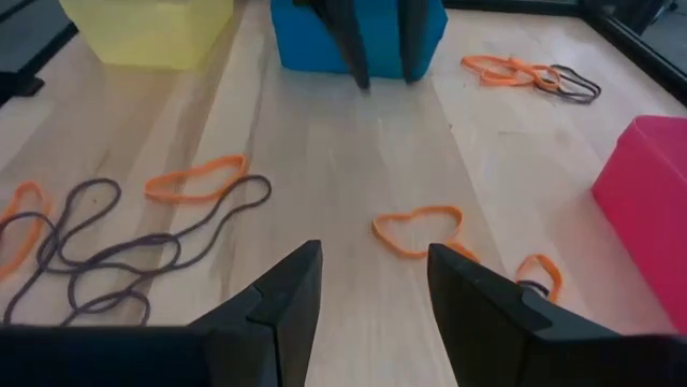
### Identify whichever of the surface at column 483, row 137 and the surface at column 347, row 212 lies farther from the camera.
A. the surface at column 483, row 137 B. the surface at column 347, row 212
A

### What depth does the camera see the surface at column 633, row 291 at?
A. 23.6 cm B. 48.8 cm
A

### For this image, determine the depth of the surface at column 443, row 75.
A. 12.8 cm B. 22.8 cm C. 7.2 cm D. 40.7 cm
D

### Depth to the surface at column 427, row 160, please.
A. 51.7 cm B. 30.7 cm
B

